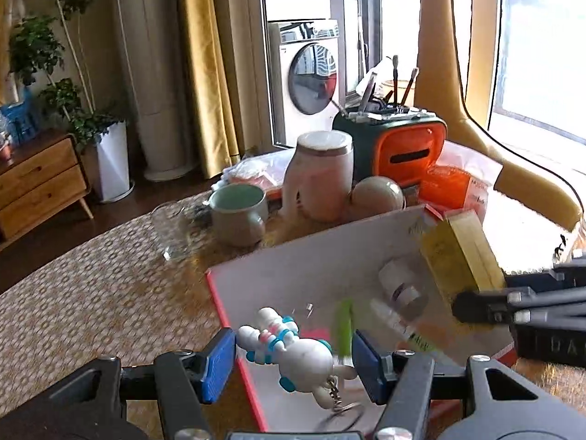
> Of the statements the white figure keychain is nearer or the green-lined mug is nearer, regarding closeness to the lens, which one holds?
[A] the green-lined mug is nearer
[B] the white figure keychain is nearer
B
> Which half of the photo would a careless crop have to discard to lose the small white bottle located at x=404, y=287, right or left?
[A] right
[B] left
A
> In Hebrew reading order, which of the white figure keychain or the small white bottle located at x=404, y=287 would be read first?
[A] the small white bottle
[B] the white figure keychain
A
